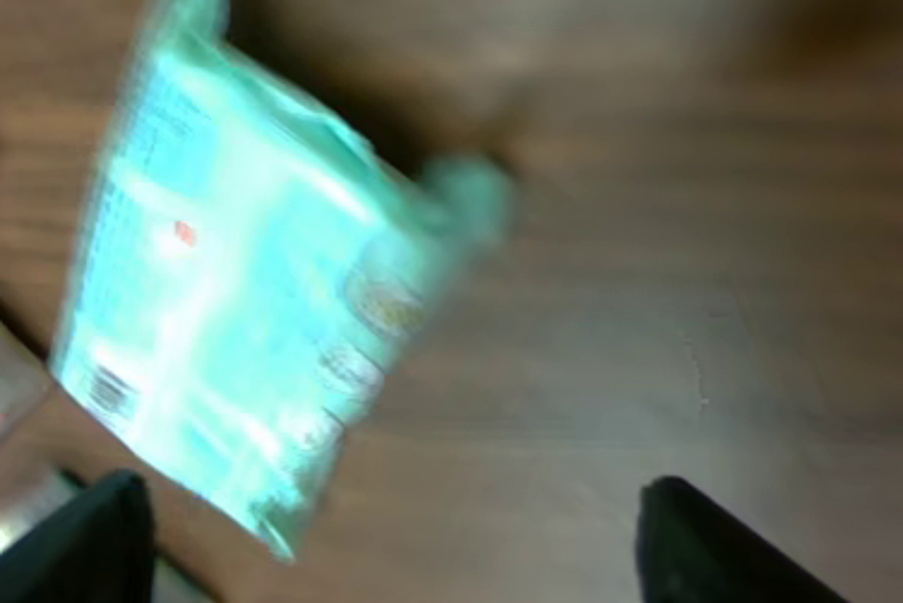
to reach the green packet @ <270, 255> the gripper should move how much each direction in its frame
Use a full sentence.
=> Reaching the green packet @ <270, 255> means the fingers travel 27 mm to the left, 6 mm up and 58 mm forward.
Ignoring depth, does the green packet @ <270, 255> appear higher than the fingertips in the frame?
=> Yes.
